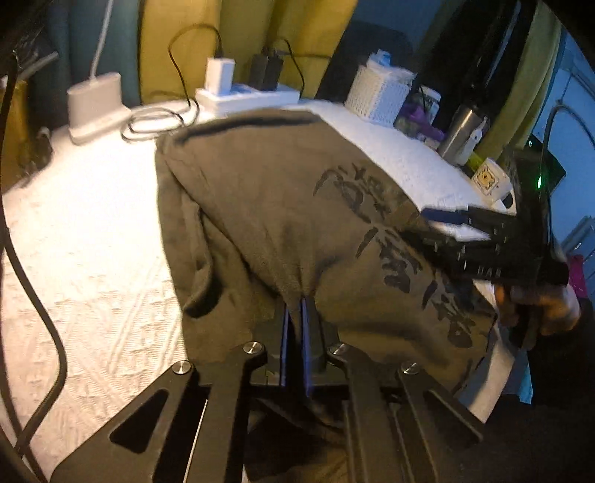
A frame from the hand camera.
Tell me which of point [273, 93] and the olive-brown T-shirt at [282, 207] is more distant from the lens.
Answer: Point [273, 93] sits farther back.
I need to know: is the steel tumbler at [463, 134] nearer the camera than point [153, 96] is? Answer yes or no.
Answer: No.
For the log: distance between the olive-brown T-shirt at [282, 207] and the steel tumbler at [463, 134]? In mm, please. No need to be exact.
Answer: They're about 476 mm apart.
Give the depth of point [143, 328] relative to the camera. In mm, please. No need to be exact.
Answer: It's roughly 107 mm from the lens.
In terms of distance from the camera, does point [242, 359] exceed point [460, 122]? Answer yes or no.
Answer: No.
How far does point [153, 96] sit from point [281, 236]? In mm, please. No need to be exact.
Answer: Best guess: 360 mm.
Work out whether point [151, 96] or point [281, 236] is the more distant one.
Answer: Point [151, 96] is further.
